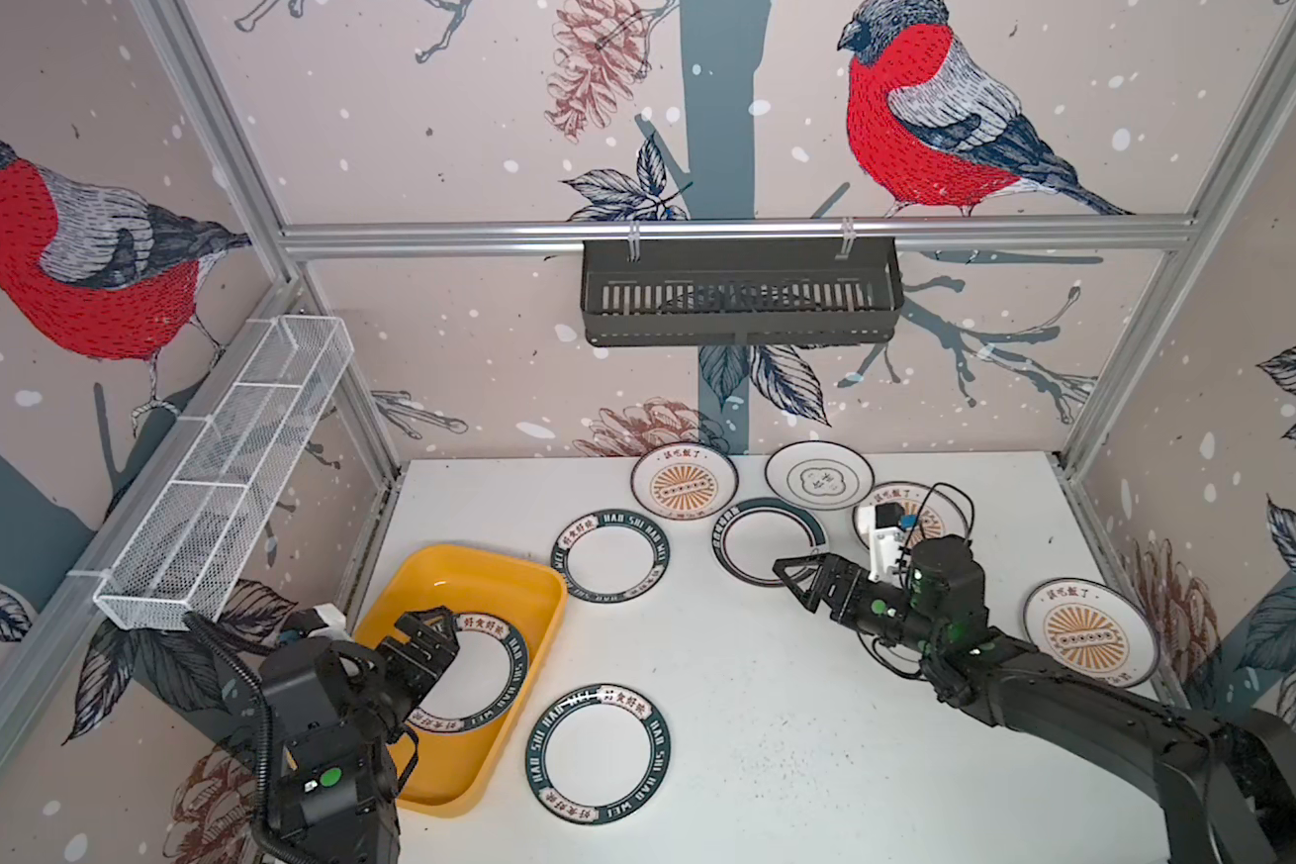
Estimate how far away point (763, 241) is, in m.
0.949
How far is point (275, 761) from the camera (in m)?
0.566
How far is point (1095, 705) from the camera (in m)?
0.551
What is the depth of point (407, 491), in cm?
119.9
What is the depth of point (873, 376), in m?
1.153
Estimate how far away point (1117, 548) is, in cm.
115.0
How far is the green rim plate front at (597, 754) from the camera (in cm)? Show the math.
Endpoints: (597, 680), (597, 827)
Real span: about 18.0 cm
Apparent span = 827 - 680 = 147 px
Focal length: about 720 px
Distance = focal length * real span / apparent span = 720 * 18.0 / 147 = 88.2 cm
